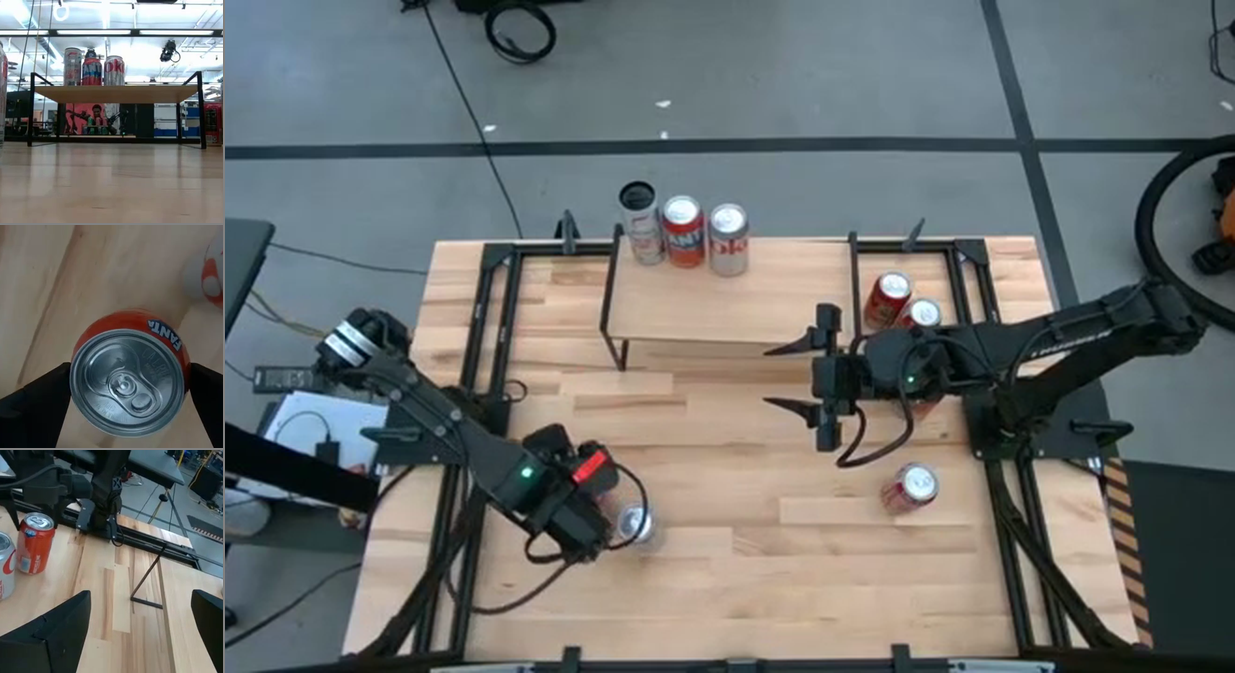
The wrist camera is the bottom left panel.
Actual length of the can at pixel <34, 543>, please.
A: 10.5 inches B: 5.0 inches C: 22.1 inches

B

